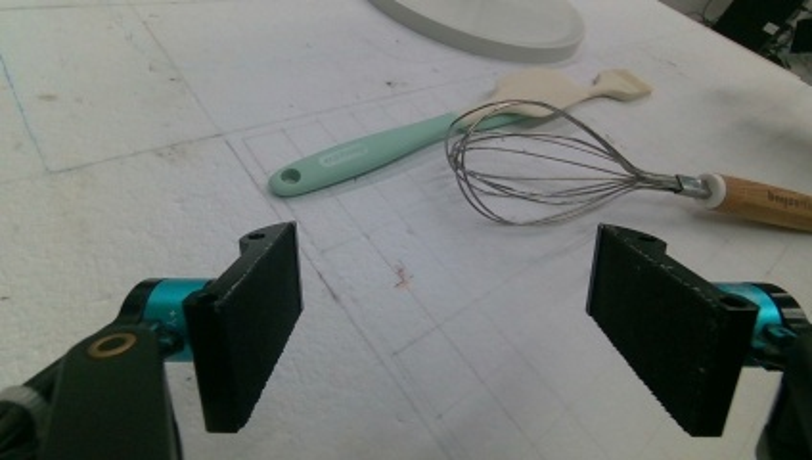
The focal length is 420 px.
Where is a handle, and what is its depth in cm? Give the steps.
Pixel: (765, 204)
Edges: (752, 220), (760, 184)
Span in the image = √((760 - 752)² + (220 - 184)²) = 37 px
True span ≈ 2.0 cm
Depth = focal length × true span / span in the image = 420 × 2.0 / 37 = 22.7 cm
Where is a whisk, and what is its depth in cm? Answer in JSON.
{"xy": [577, 173], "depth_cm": 23.3}
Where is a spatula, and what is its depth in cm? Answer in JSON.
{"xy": [347, 160], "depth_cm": 18.2}
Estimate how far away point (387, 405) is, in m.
0.126
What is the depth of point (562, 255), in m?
0.187
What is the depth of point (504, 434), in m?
0.128
